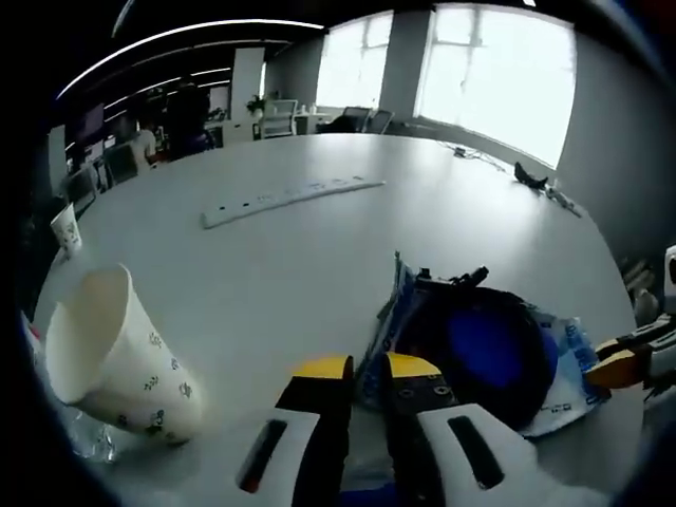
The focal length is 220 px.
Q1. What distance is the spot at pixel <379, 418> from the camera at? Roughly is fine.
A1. The spot at pixel <379, 418> sits about 10 cm away.

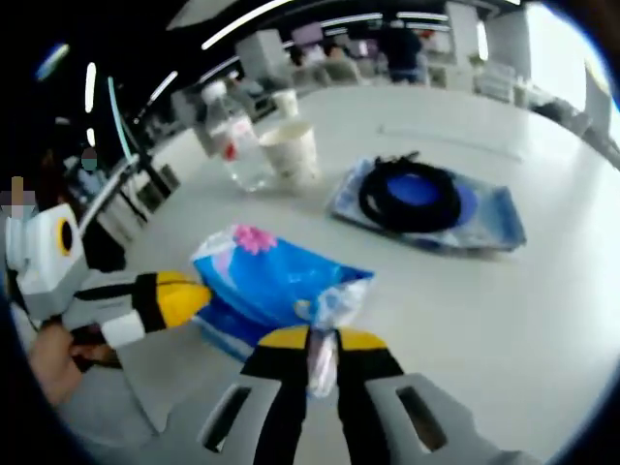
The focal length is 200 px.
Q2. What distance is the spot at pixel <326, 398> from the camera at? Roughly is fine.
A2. The spot at pixel <326, 398> sits about 11 cm away.

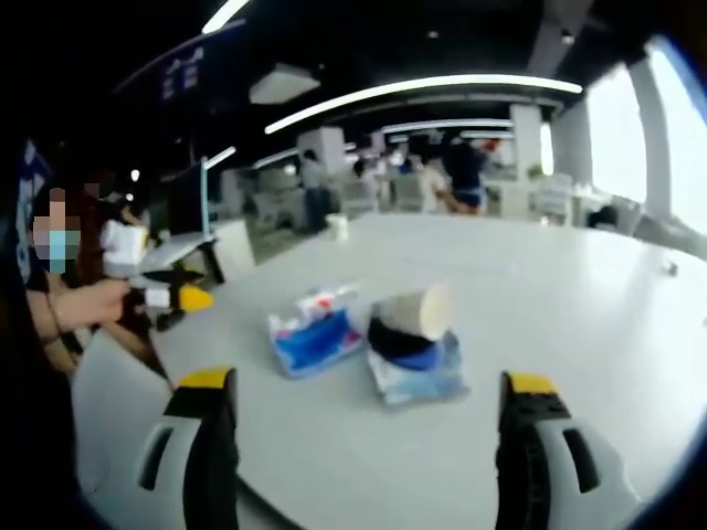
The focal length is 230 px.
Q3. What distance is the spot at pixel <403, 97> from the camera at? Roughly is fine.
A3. The spot at pixel <403, 97> sits about 417 cm away.

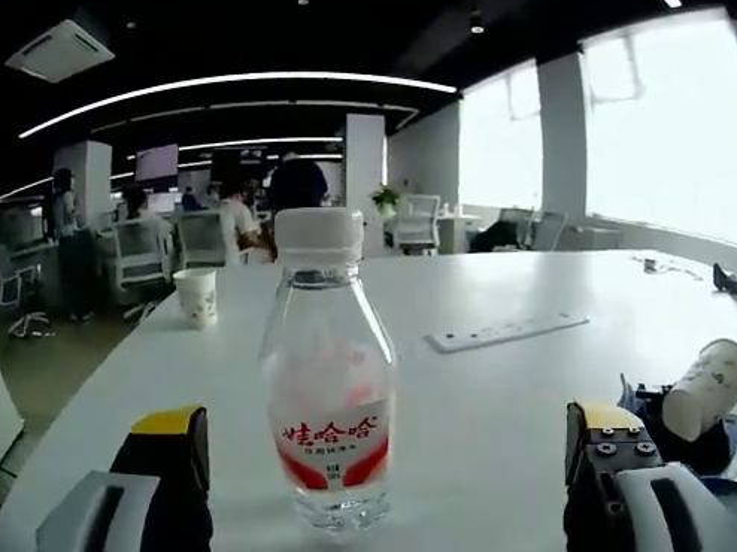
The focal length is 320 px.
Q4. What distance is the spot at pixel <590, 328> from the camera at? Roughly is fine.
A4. The spot at pixel <590, 328> sits about 40 cm away.

